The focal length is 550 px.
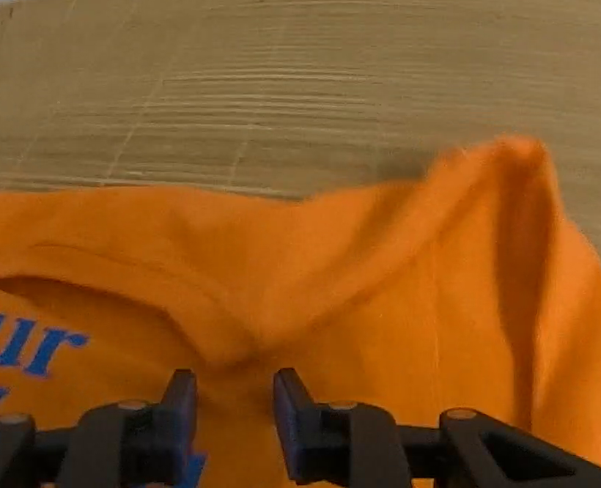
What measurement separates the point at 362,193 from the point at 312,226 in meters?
0.021

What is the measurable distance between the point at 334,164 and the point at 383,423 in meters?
0.131

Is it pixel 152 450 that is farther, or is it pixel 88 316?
pixel 88 316

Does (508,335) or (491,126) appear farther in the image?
(491,126)

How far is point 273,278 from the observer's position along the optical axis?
0.560 ft

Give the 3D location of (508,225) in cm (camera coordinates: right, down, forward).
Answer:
(7.1, -0.7, 17.7)

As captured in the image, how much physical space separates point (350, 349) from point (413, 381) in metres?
0.021

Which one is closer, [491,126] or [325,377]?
[325,377]

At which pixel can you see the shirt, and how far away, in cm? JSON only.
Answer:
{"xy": [371, 275], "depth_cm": 16.8}

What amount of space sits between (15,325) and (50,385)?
0.032 metres

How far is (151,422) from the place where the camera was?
9.5cm

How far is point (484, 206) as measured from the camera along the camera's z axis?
0.595 feet

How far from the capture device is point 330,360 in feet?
0.509

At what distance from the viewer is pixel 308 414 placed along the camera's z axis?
4.14 inches

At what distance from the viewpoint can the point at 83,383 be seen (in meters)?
0.151

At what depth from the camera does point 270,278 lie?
171 mm

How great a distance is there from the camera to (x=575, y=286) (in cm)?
15.6

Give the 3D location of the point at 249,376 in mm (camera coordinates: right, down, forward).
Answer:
(-14, 38, 154)

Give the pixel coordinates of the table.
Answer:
[298,56]
